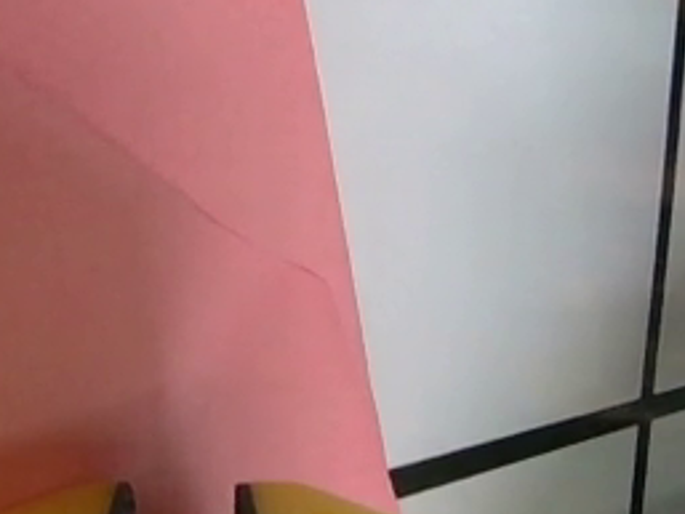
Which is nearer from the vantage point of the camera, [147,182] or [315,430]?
[147,182]

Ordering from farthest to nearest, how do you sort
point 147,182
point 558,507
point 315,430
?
point 558,507 > point 315,430 > point 147,182

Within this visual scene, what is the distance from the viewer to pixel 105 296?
3.51 inches

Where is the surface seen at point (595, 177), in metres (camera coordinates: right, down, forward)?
(0.033, -0.011, 0.149)

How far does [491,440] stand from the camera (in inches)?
5.52

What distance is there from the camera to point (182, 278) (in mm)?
95

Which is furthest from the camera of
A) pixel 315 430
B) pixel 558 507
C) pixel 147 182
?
pixel 558 507

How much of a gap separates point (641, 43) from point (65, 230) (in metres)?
0.10

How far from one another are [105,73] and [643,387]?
10.9 centimetres

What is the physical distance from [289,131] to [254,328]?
0.064 feet

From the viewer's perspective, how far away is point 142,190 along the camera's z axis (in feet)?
0.29

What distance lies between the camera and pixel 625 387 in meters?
0.16

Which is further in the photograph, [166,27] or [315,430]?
[315,430]

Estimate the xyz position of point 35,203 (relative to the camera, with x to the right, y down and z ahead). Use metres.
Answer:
(-0.025, -0.004, 0.083)

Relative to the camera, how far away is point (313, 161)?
107 millimetres

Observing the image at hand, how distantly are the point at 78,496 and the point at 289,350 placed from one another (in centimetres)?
2.9

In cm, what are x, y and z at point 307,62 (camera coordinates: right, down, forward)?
(-0.3, -1.9, 10.4)

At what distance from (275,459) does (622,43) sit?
0.08 meters

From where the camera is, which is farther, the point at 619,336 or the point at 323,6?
the point at 619,336

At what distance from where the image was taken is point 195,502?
0.10 metres

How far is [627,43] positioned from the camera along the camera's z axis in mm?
150

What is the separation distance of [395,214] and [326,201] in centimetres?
1.2

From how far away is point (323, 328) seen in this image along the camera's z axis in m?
0.11
